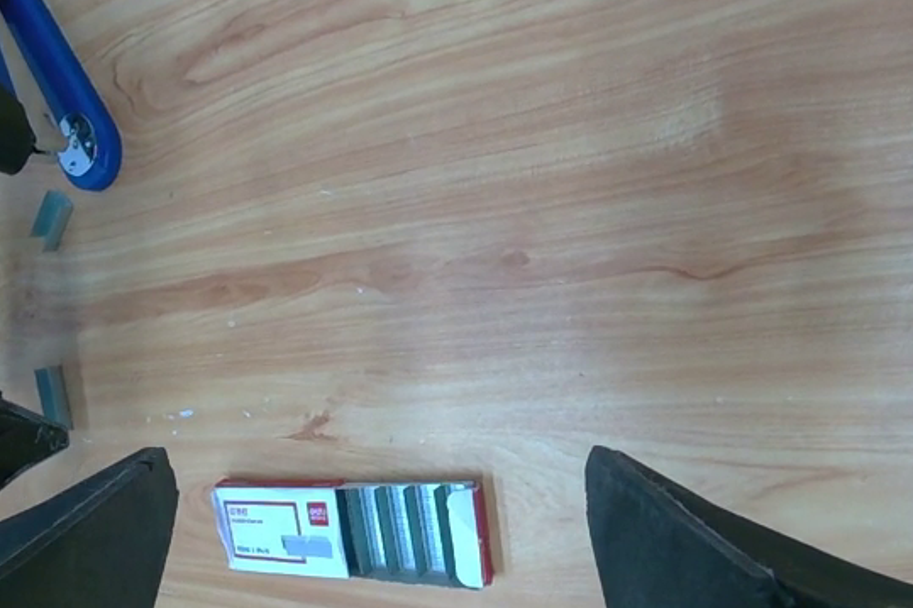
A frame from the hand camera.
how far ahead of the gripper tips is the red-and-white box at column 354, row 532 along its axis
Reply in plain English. 6.0 cm forward.
